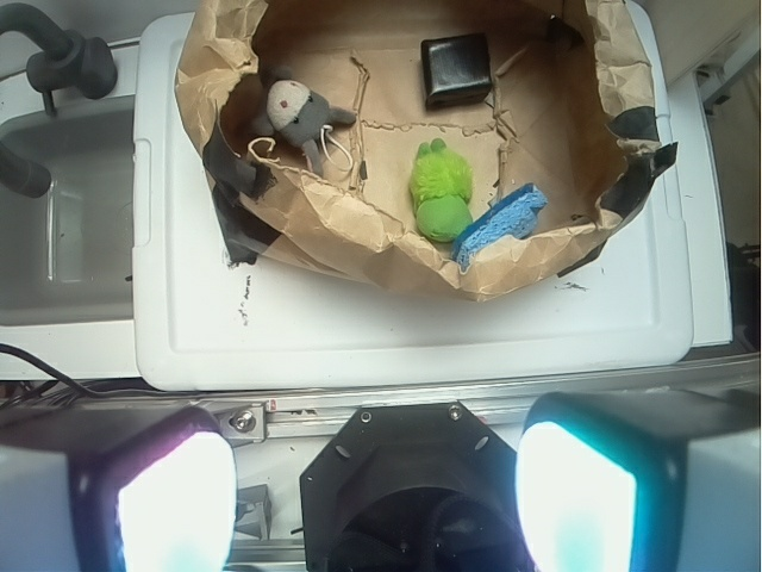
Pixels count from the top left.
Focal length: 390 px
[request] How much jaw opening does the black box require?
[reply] roughly 48 mm
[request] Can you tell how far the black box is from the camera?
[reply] roughly 269 mm
